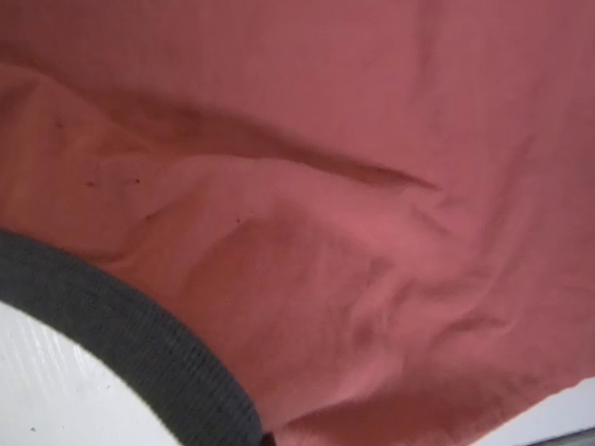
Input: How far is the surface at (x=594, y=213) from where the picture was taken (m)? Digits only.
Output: 0.217
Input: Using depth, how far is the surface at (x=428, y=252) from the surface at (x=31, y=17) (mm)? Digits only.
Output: 188
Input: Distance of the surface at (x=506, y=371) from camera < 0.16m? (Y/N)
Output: N
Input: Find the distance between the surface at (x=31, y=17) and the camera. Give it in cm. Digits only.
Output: 12.3
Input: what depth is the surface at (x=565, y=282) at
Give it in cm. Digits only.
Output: 22.4
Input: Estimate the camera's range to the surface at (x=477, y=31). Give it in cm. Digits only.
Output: 17.1
